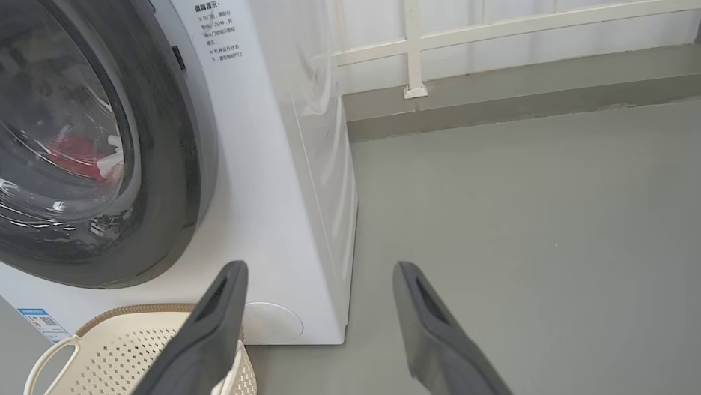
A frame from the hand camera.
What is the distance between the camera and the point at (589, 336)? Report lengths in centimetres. 53 cm.
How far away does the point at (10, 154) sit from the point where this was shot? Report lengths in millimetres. 450 mm.
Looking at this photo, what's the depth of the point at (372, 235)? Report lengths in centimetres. 79 cm.
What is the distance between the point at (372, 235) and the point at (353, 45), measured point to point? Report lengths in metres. 0.64 m.
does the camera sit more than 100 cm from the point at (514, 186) No.
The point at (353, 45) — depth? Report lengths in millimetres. 1127 mm.
